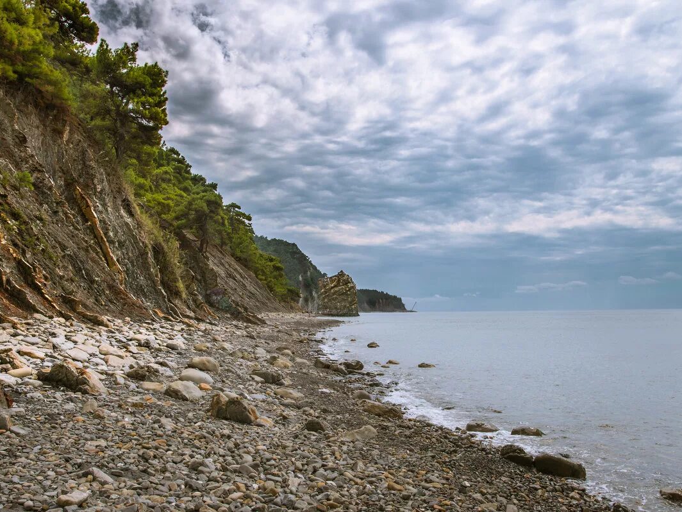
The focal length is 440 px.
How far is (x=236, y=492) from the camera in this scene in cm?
561

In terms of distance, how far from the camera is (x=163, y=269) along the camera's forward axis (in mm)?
27070

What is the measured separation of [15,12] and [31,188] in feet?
23.6

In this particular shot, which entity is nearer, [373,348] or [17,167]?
[17,167]

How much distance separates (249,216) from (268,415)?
71628 mm

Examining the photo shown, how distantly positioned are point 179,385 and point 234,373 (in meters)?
4.38

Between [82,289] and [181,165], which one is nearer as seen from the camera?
[82,289]

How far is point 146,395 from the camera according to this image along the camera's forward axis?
29.6 ft

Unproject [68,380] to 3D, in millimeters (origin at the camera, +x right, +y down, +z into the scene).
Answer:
(-4984, 2271, 8126)

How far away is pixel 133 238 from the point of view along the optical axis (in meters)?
24.2

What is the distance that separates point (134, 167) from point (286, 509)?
106 feet

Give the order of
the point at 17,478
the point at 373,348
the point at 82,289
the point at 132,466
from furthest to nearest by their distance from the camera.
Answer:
the point at 373,348 → the point at 82,289 → the point at 132,466 → the point at 17,478

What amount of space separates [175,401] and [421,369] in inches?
755

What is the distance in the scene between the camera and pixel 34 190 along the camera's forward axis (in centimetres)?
1810

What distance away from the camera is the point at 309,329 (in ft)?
187

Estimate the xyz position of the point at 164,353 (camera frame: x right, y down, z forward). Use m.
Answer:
(-5.84, 3.24, 14.62)

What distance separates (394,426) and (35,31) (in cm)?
2099

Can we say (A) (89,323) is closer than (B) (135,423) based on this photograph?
No

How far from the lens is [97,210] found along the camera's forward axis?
21866mm

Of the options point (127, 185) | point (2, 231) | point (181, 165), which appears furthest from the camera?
point (181, 165)

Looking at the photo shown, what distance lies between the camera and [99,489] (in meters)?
4.85

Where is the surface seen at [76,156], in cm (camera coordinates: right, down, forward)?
(-1323, -496, 2223)

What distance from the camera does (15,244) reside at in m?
14.9
